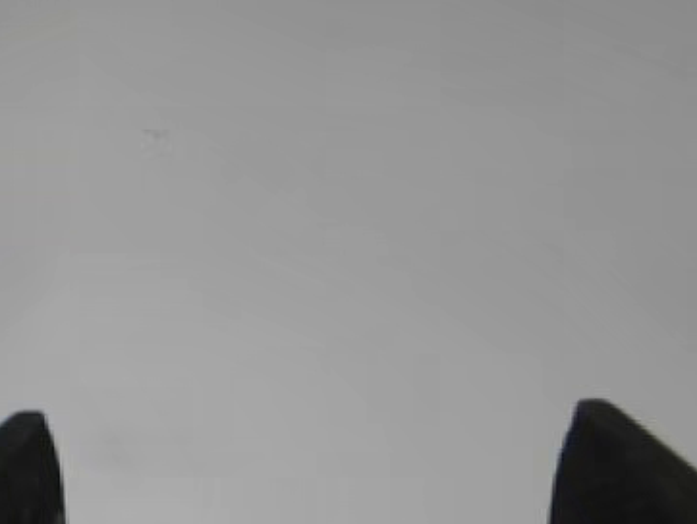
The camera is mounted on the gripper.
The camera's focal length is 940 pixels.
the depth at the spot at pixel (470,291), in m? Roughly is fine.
roughly 0.39 meters
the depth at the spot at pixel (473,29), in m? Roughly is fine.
roughly 0.47 meters
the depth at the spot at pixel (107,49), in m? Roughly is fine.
roughly 0.47 meters
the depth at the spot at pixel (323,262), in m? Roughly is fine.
roughly 0.40 meters
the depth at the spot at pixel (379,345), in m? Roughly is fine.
roughly 0.37 meters
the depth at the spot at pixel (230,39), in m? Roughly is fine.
roughly 0.47 meters
